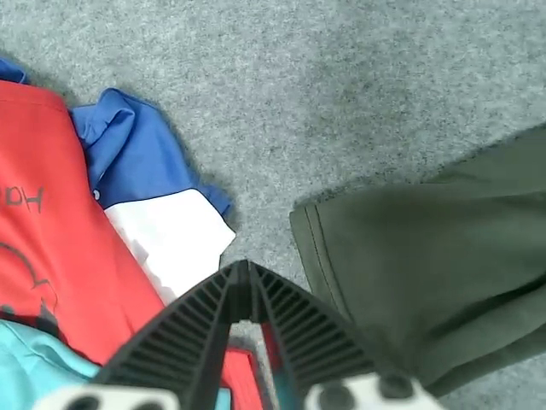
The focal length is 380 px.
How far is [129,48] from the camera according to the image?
11.36 inches

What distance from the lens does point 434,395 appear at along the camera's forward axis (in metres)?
0.260

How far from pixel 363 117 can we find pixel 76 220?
20.2 centimetres

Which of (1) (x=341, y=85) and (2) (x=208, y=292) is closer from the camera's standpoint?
(2) (x=208, y=292)

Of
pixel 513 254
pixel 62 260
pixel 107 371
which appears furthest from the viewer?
pixel 513 254

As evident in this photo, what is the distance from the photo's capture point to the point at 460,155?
0.267 metres

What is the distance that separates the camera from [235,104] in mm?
281

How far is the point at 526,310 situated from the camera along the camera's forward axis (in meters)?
0.257

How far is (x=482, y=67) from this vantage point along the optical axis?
267 mm

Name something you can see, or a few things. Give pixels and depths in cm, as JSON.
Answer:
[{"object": "red shirt", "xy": [51, 222], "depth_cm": 23.9}, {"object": "olive shirt", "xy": [426, 257], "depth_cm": 26.4}]

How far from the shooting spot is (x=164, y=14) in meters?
0.287

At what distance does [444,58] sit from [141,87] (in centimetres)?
21.9

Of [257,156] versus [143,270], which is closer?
[143,270]

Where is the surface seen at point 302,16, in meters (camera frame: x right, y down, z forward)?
(0.022, -0.136, 0.279)

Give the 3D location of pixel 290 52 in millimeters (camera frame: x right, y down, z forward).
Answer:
(14, -111, 279)

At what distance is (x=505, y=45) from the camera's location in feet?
0.874

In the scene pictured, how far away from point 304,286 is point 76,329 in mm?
150

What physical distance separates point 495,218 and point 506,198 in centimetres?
1.5
